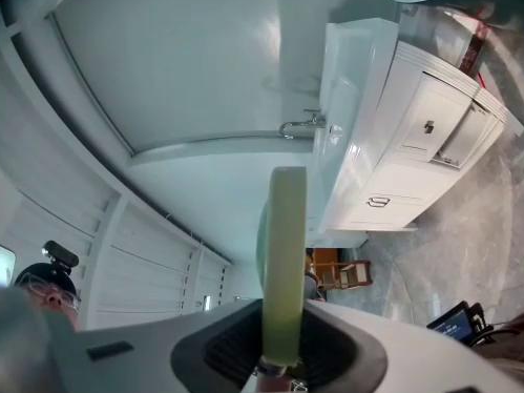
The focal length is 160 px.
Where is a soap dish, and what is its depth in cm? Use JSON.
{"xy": [283, 260], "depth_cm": 9.4}
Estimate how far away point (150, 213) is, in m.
1.674
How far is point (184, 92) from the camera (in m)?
0.794
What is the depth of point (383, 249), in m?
1.430
